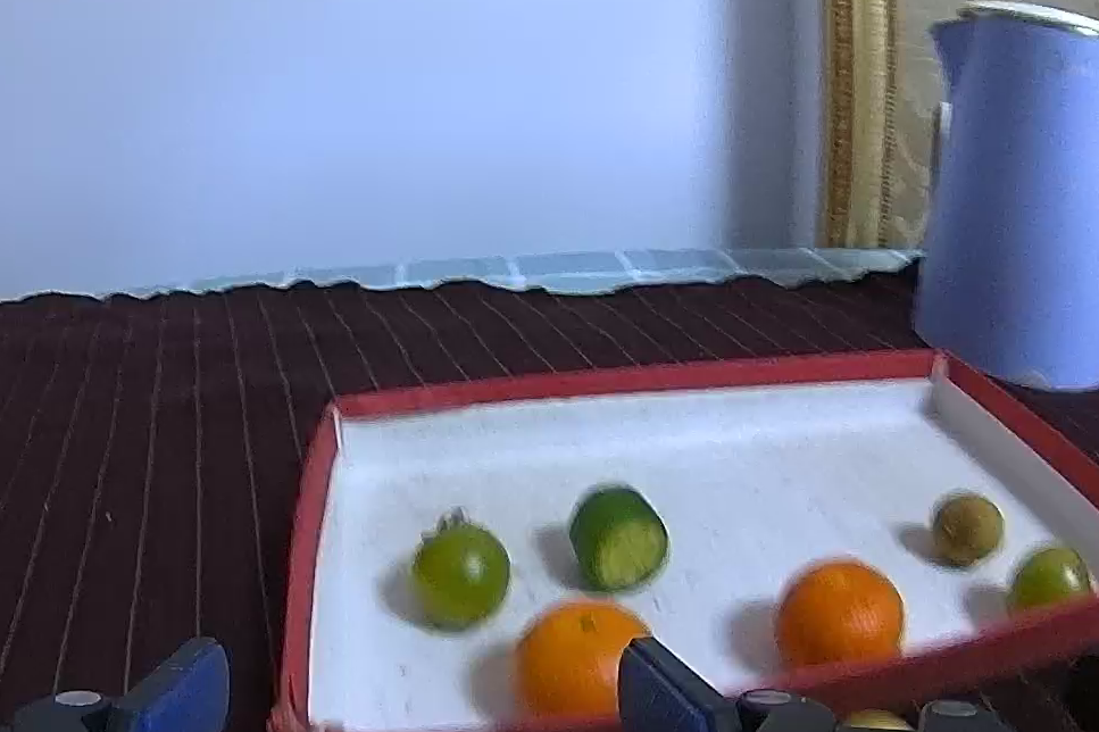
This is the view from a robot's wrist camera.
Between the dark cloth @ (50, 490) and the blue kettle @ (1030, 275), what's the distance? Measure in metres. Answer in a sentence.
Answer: My estimate is 0.566 m.
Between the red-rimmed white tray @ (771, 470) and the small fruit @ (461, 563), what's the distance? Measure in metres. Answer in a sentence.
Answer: My estimate is 0.169 m.
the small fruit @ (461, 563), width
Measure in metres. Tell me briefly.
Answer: The small fruit @ (461, 563): about 0.033 m.
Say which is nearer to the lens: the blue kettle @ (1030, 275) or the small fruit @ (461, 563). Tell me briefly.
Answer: Going with the small fruit.
